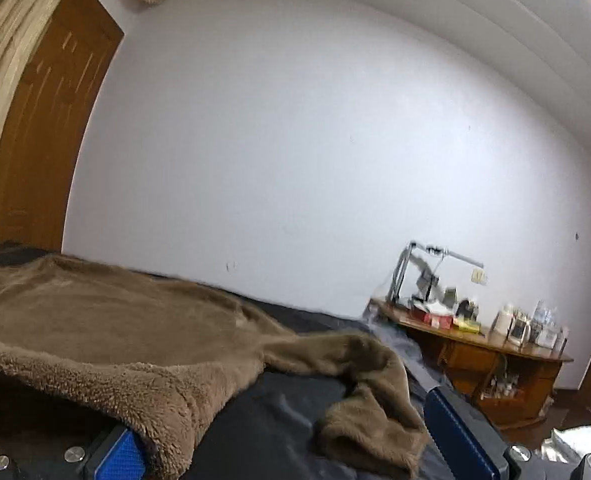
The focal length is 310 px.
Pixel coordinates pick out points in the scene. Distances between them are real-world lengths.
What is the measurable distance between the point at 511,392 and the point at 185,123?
299.5 cm

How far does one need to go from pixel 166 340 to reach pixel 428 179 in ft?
6.985

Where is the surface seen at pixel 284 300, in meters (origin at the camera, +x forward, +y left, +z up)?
(2.000, 0.072, -0.391)

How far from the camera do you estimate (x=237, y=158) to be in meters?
1.915

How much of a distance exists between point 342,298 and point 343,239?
0.397m

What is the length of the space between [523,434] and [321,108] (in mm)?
2851

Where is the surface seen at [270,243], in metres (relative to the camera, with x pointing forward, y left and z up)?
(1.975, 0.155, -0.018)

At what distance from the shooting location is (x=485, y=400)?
1.592 m

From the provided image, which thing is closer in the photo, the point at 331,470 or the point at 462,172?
the point at 331,470

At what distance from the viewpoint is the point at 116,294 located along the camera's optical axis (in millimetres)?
466

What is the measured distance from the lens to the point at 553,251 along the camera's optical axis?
2199mm

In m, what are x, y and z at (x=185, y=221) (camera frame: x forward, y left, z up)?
(1.889, 0.694, 0.134)

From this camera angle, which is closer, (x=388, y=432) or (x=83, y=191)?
(x=388, y=432)

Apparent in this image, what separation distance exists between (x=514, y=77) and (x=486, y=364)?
254.4 cm

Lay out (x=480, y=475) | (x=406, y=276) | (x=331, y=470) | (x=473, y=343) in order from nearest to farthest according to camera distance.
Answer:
(x=480, y=475) < (x=331, y=470) < (x=473, y=343) < (x=406, y=276)

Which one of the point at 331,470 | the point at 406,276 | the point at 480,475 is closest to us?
the point at 480,475

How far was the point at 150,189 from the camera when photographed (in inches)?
72.27

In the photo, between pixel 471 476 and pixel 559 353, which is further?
pixel 559 353

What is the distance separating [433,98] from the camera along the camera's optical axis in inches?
81.31

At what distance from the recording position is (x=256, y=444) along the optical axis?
0.235 meters

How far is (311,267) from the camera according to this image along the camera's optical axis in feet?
6.608

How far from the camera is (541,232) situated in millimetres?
2185

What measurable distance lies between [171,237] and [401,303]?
62.59 inches
